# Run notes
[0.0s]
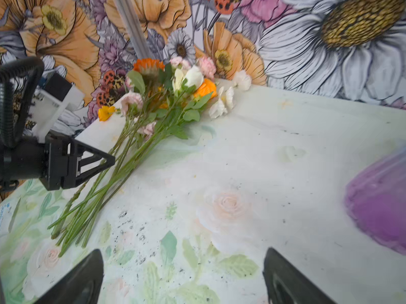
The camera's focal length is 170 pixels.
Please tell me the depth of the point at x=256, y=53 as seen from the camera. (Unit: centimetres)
47.4 cm.
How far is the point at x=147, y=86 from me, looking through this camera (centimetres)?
46.9 cm.
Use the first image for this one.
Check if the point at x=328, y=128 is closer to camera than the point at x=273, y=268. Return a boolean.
False
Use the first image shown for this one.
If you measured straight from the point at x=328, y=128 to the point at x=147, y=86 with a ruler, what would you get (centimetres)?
43.2 cm.
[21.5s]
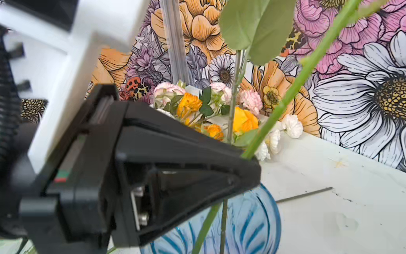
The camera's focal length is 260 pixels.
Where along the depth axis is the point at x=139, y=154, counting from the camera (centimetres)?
12.1 cm.
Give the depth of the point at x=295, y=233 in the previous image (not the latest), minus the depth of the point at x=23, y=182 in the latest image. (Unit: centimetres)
14.6 cm.
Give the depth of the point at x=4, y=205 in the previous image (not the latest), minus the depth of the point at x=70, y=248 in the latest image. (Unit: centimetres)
29.8 cm.
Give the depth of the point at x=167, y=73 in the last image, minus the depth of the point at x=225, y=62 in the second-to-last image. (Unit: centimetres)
36.1 cm.
